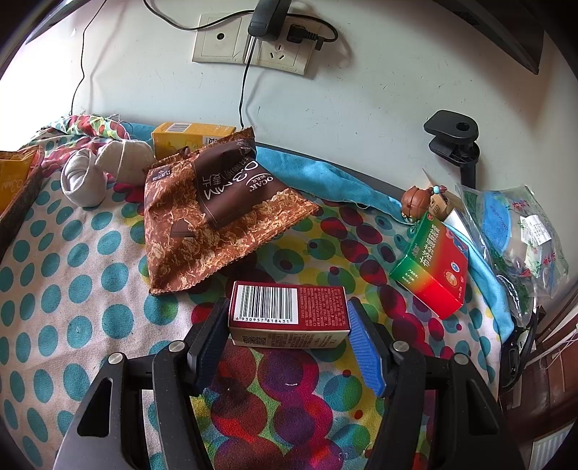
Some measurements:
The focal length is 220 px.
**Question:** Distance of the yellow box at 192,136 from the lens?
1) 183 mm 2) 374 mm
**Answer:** 1

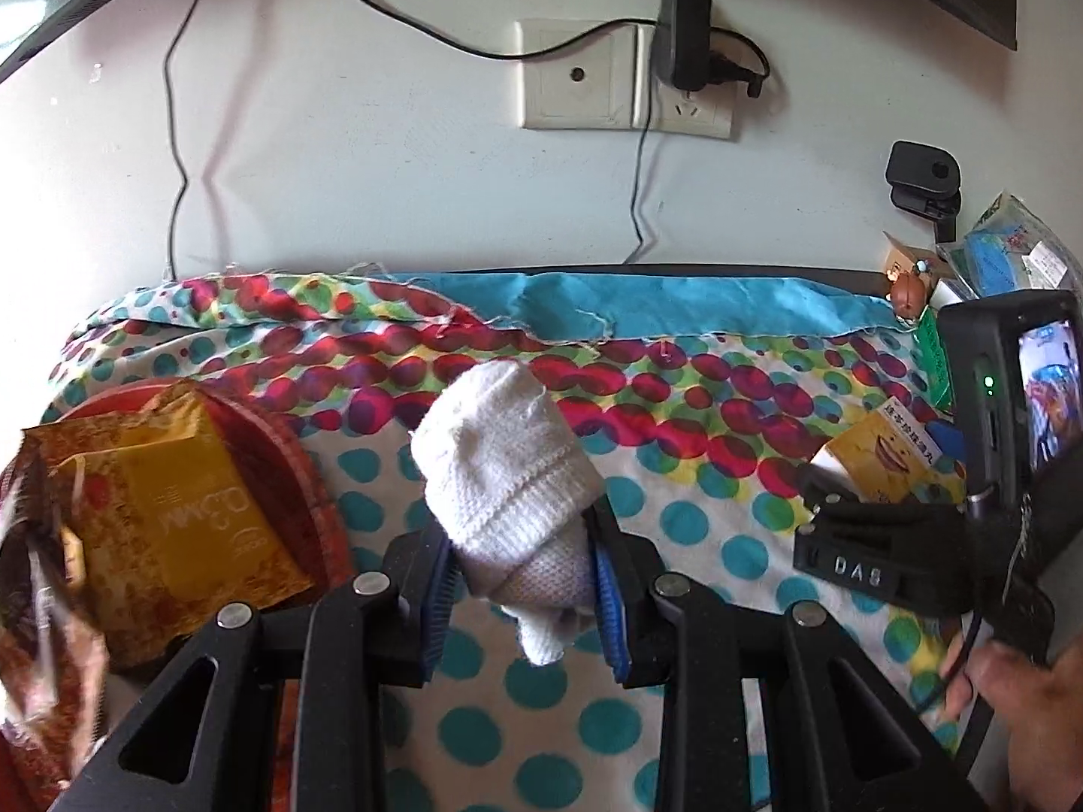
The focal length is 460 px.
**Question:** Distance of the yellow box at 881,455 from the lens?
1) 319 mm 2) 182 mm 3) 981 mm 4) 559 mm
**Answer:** 2

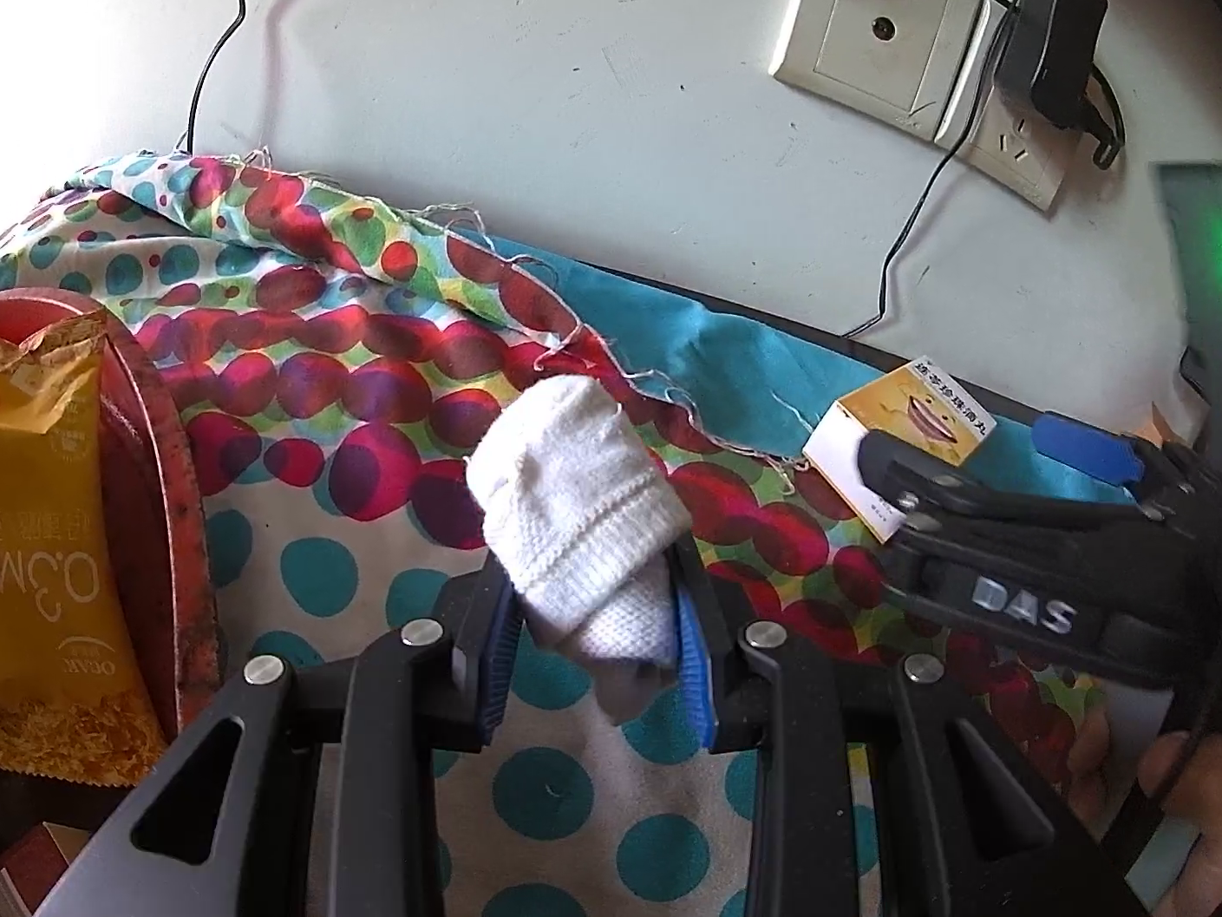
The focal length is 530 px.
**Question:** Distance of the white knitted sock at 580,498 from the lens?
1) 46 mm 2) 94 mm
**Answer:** 2

